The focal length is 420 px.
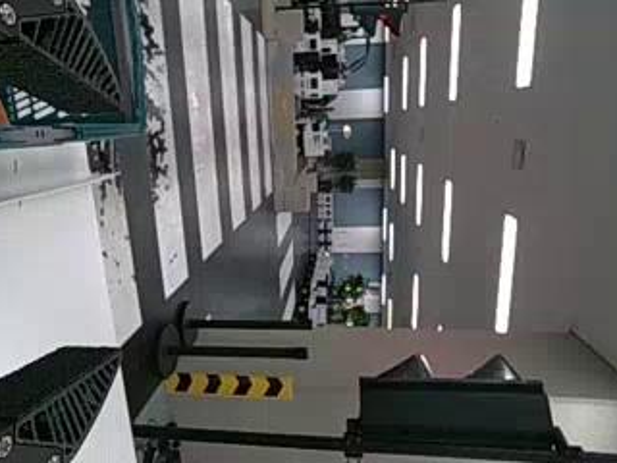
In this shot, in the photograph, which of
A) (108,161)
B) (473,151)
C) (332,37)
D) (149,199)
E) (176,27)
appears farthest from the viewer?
(332,37)

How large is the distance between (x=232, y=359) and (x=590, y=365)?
7.258 ft

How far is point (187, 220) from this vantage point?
293.9 centimetres

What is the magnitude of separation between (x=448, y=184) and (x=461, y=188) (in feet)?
2.156

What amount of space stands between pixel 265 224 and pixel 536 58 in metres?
3.676

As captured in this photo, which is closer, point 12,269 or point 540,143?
point 12,269

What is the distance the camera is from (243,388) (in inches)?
97.63

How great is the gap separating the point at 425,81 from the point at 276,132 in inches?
125.61

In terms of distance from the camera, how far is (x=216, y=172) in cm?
364.1

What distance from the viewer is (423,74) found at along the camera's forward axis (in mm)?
8114

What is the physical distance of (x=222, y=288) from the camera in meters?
3.803

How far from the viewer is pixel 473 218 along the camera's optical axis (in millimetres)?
5251

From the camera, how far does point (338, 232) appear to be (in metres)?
14.455

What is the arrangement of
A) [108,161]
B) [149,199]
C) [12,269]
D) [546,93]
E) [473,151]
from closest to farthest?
[12,269], [108,161], [149,199], [546,93], [473,151]

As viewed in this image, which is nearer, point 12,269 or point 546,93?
point 12,269

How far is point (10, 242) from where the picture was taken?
1.430 ft

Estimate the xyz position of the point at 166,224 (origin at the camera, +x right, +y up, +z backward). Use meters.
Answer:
(-0.898, 0.042, -2.588)

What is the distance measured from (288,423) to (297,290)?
7.421 m

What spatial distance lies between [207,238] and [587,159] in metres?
2.761

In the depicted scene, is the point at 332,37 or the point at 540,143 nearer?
the point at 540,143

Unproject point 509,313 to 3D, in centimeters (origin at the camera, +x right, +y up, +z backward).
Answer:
(190.9, -78.2, -411.6)

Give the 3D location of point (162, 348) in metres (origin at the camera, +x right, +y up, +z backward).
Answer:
(-0.868, -0.696, -2.432)

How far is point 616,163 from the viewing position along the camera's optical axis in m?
2.577
